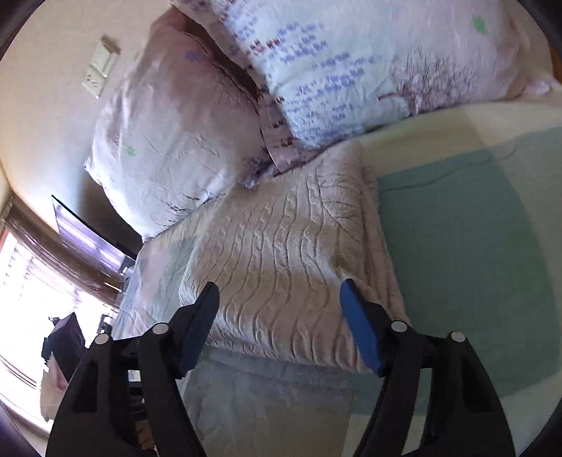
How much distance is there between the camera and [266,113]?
0.328 meters

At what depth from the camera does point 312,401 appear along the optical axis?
5.64 inches

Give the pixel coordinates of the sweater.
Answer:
[281, 253]

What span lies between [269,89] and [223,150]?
0.130 meters

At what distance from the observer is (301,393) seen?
0.152 metres

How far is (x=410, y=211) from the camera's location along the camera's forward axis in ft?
0.586

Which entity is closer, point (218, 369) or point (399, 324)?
point (399, 324)

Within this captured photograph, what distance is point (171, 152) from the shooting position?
34.6 cm

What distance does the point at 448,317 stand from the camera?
0.119 metres

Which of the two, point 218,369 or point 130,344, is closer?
point 130,344

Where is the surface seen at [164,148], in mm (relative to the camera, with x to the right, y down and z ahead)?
(-210, -146, 339)

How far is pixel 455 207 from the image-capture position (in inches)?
5.85

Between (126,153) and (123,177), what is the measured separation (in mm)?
71

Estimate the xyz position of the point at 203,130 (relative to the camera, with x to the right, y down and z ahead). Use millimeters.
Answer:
(-128, -161, 322)

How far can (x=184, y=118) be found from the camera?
0.302 meters

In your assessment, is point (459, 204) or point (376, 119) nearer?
point (459, 204)

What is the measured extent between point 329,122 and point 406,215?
181 millimetres

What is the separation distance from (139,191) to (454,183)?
1.823 ft
